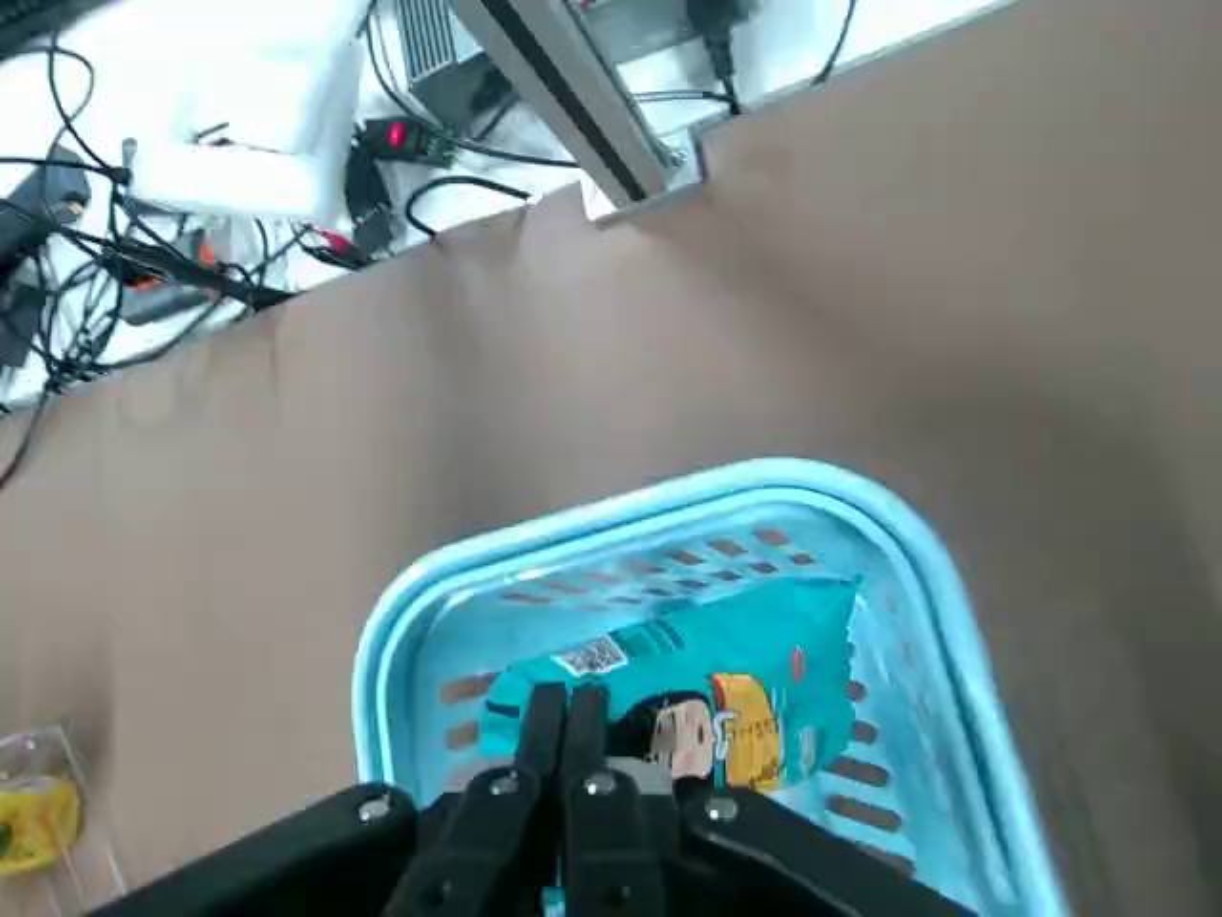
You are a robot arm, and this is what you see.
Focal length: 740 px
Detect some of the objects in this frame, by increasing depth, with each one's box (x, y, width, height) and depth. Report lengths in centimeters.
yellow object: [710, 674, 71, 117]; 16.6 cm
teal snack bag: [479, 581, 378, 210]; 16.8 cm
light blue plastic basket: [353, 458, 714, 459]; 25.9 cm
black power adapter: [0, 147, 90, 130]; 69.4 cm
black power adapter: [0, 277, 48, 92]; 70.3 cm

